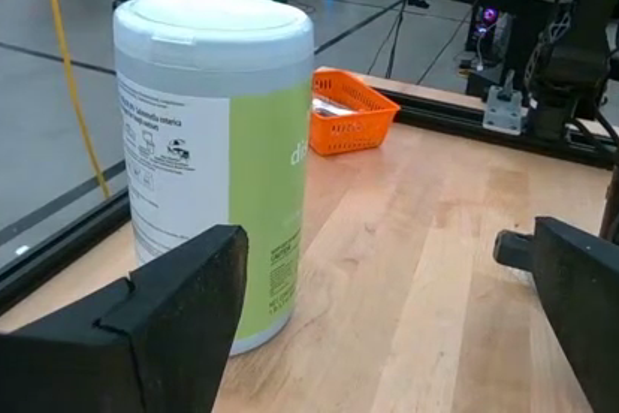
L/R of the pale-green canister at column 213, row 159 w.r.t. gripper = left
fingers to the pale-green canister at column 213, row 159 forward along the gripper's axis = 5 in
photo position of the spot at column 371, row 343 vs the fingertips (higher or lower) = lower
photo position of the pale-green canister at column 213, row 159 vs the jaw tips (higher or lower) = higher
